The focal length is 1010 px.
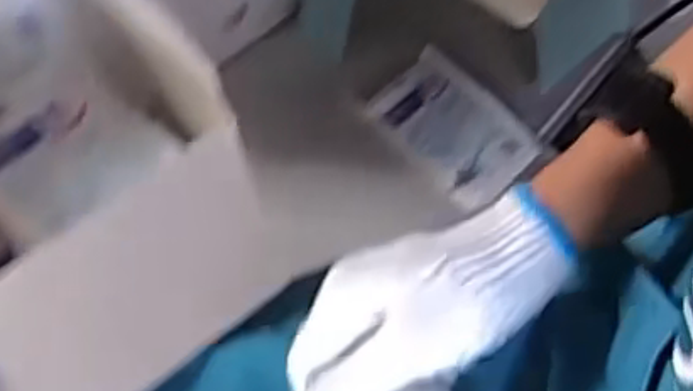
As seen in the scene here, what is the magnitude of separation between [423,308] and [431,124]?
765 millimetres

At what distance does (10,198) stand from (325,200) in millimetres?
517

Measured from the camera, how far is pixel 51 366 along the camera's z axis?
1.869 feet

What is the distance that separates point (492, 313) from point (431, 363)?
0.036 m

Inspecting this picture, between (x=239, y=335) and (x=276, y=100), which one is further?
(x=276, y=100)

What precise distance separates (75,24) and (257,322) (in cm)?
37.1

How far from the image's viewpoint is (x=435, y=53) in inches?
48.97

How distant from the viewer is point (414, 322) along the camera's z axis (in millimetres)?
462

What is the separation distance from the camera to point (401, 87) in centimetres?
124.6

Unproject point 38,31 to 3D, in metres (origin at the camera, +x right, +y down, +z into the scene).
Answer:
(-0.241, -0.128, 0.806)

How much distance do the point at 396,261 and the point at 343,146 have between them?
0.725 m

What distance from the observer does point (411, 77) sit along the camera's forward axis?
4.101 ft

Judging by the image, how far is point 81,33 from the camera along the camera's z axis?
32.19 inches

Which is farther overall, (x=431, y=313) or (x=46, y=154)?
(x=46, y=154)

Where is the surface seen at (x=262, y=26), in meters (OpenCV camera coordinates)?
(-0.100, -0.203, 1.224)

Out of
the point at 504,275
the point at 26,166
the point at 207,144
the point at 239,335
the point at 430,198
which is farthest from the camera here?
the point at 430,198

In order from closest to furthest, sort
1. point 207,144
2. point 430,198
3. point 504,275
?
point 504,275, point 207,144, point 430,198

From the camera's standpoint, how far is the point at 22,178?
0.683 metres

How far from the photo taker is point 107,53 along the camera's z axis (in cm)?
81.2

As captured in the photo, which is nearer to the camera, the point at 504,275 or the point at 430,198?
the point at 504,275

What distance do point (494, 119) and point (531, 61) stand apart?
0.302 ft

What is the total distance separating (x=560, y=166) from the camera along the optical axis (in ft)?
1.571

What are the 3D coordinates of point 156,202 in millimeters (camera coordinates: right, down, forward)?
(-112, 4, 600)
